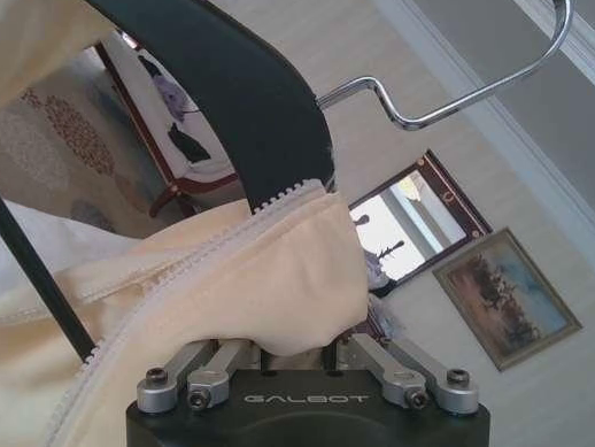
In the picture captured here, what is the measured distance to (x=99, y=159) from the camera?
109.54 inches

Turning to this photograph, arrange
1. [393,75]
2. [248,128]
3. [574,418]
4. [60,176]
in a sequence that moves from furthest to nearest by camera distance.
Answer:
[393,75] > [574,418] > [60,176] > [248,128]

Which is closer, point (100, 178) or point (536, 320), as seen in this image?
point (100, 178)

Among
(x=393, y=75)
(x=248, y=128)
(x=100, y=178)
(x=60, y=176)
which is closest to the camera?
(x=248, y=128)

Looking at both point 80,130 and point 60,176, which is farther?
point 80,130

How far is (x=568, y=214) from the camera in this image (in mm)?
3273

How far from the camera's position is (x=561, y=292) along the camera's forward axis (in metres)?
3.197

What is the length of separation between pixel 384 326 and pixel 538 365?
1.167m

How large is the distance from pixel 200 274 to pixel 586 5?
2.878m

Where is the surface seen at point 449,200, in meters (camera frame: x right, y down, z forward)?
(1.119, -0.171, 3.400)

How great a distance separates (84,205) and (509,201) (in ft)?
9.381

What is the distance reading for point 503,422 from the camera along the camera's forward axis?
3122mm

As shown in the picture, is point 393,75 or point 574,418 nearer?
point 574,418

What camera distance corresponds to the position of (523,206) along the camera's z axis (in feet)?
10.958

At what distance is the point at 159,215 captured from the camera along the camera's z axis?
3.165m

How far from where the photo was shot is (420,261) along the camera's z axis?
11.030 feet

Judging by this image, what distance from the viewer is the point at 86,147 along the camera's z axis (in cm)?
268.7

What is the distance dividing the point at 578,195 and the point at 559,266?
0.505m

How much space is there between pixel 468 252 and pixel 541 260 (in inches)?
19.24

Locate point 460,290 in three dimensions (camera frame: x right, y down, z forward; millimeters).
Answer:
(1164, 479, 3304)

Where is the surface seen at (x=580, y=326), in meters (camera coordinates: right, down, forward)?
(1.906, 0.699, 3.132)

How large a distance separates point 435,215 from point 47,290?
134.65 inches

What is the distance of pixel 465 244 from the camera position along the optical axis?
333.0 centimetres
